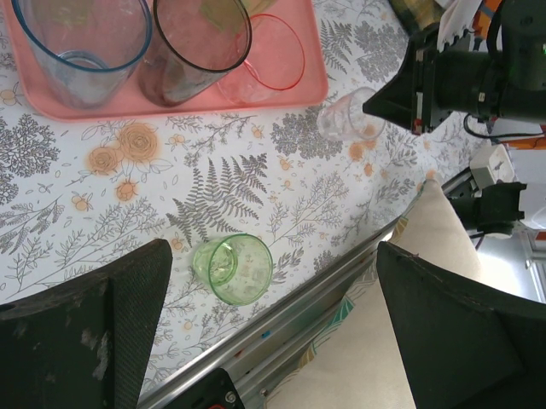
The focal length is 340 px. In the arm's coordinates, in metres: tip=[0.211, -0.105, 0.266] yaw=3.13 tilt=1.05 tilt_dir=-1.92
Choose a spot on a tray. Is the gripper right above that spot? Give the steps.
Tray: pixel (130, 104)
Where the gripper would land: (158, 240)
Gap right in the image ≈ -0.036 m
Gap up in the image ≈ 0.150 m
Image right, in the arm's axes = (cos(yaw), sin(yaw)) = (cos(3.13), sin(3.13)) = (-1.000, 0.012)
Image up, in the arm's axes = (-sin(yaw), cos(yaw)) = (-0.012, -1.000)
Move = gap right · image right + gap up · image up = -0.036 · (-1.000, 0.012) + 0.150 · (-0.012, -1.000) = (0.034, -0.150) m
New position = tip + move = (0.211, -0.105) + (0.034, -0.150) = (0.245, -0.255) m
Distance to move = √(0.034² + (-0.150)²) = 0.154 m
Lined up (within 0.02 m)? 0.154 ≥ 0.02, so no
